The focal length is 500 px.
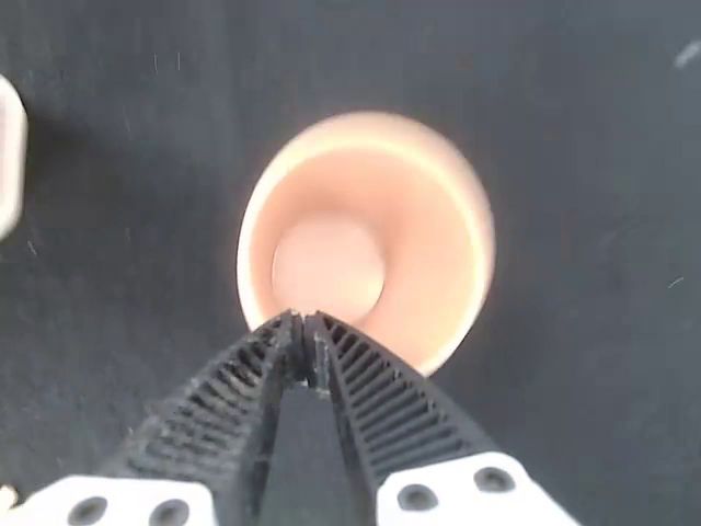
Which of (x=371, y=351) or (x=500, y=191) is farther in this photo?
(x=500, y=191)

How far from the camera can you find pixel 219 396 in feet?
0.325

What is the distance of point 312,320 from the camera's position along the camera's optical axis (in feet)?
0.432

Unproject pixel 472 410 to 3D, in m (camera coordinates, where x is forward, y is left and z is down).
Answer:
(0.256, -0.066, 0.079)

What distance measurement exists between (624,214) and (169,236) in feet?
0.786

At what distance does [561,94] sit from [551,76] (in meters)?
0.011

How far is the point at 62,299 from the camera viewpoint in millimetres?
231

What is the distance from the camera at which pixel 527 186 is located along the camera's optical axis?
266 mm

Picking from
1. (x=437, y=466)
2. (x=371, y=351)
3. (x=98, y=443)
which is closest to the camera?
(x=437, y=466)

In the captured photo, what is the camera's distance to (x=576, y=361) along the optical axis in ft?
0.870

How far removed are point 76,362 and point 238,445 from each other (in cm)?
17.9

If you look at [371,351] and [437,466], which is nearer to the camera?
[437,466]

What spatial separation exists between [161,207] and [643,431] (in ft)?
0.907

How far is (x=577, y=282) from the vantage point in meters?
0.267

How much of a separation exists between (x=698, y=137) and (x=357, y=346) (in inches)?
10.60

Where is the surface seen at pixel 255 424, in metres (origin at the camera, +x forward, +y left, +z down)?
(0.093, 0.016, 0.031)

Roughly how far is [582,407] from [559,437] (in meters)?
0.020

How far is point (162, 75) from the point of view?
24.3 centimetres

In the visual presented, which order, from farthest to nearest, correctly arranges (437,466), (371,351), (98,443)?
1. (98,443)
2. (371,351)
3. (437,466)

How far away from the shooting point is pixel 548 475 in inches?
10.24

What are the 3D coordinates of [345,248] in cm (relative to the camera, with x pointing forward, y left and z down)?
(24.0, -0.1, -0.4)

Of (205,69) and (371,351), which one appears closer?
(371,351)

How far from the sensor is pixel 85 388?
0.231 meters
